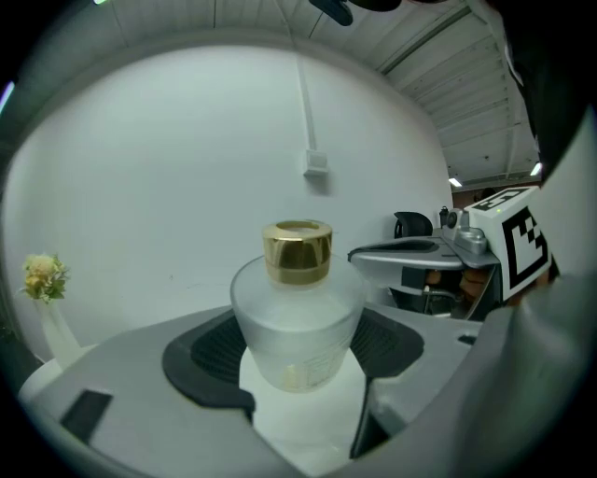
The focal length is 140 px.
Question: what is distance between point (196, 221) and point (229, 287)
I need it in cm. Roughly is fine. Leave out the unit.
Answer: 23

Question: Along the optical axis, what's the offset from point (196, 221) to point (397, 161) in cm? Roughly is fine. Leave out the unit.
Answer: 35

Question: For this image, determine the depth of point (233, 179). I need it in cm. Roughly is fine. Leave out the unit.
Answer: 42

Question: Distance of point (237, 252) from camera < 20 centimetres? True or false?
Answer: False.

Question: I need the actual distance from point (397, 161) to point (233, 179), not the on-screen one. I need it in cm. Roughly is fine. Leave out the unit.
Answer: 95

Question: Can you tell how far point (179, 161) is from the camera in cm? Roughly is fine. Leave out the unit.
Answer: 35

Question: How far is point (179, 161) located from point (236, 220) in cm? Roughly is fine. Leave out the unit.
Answer: 29

Question: Need depth of point (229, 287) from the camera. I need it in cm. Roughly is fine. Leave out the unit.
Answer: 41

